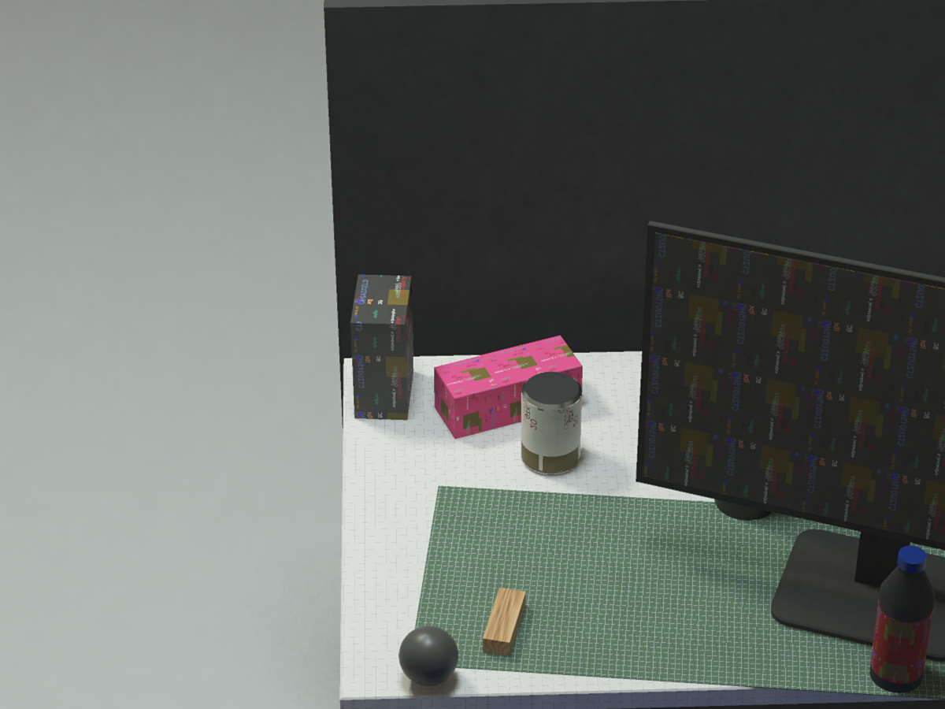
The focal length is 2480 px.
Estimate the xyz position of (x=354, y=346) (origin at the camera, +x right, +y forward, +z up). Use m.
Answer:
(-0.146, 3.077, 0.010)

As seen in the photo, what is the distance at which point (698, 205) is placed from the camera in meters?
3.26

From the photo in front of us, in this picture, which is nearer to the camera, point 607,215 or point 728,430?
point 728,430

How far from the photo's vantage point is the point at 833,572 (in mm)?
2896

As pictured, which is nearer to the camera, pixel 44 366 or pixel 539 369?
pixel 539 369

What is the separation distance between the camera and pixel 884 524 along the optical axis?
9.204ft

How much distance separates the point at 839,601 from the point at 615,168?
68.2cm

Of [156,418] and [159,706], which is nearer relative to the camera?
[159,706]

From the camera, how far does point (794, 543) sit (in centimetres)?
293.9

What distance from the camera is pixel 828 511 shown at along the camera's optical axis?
9.260ft

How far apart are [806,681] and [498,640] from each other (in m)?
0.35

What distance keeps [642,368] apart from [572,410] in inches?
8.90

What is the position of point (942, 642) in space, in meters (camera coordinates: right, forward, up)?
(0.531, 2.802, -0.325)

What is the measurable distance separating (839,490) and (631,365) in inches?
19.76

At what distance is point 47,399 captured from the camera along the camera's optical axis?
4.63 metres

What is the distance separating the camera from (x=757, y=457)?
9.227ft

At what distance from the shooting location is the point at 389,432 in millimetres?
3124

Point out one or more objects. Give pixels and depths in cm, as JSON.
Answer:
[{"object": "can", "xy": [551, 422], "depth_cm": 300.3}, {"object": "box", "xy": [382, 347], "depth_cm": 307.6}]
